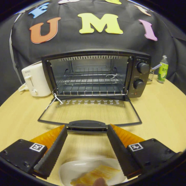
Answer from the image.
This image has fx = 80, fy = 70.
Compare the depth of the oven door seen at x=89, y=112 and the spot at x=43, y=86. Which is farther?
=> the spot at x=43, y=86
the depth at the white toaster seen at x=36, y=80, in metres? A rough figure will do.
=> roughly 0.26 metres
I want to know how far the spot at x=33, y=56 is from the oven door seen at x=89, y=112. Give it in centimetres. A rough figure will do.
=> roughly 73 centimetres
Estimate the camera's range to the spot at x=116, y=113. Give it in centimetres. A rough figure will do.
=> roughly 23 centimetres
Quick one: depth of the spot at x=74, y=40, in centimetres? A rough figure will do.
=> roughly 50 centimetres
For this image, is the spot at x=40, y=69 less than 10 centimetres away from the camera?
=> no
